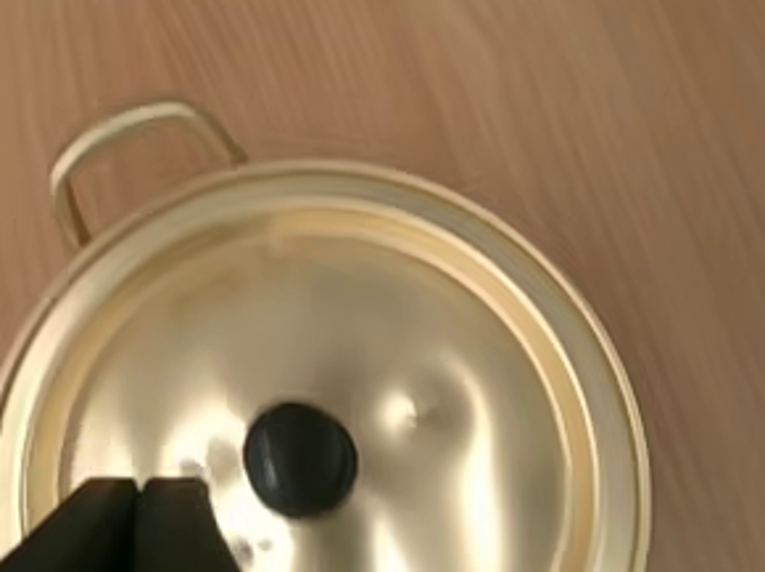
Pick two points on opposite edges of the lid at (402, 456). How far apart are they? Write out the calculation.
Real size ≈ 16.9 cm
Edge pixels: (42, 303), (642, 558)
Size in the image = √((642 − 42)² + (558 − 303)²) = 652 px
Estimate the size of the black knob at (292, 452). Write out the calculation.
Real size ≈ 2.7 cm
Edge pixels: (257, 417), (341, 501)
Size in the image = √((341 − 257)² + (501 − 417)²) = 119 px
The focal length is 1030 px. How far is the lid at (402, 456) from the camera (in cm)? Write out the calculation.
Distance = focal length × real size / size in the image = 1030 × 16.9 / 652 = 26.7 cm
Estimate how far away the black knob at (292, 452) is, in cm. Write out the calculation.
Distance = focal length × real size / size in the image = 1030 × 2.7 / 119 = 23.4 cm
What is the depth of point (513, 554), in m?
0.246
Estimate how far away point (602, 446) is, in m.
0.250
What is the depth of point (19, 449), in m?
0.279
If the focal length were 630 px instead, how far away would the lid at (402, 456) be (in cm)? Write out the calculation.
Distance = focal length × real size / size in the image = 630 × 16.9 / 652 = 16.3 cm
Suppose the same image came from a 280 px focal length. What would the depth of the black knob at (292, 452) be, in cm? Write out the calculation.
Distance = focal length × real size / size in the image = 280 × 2.7 / 119 = 6.4 cm
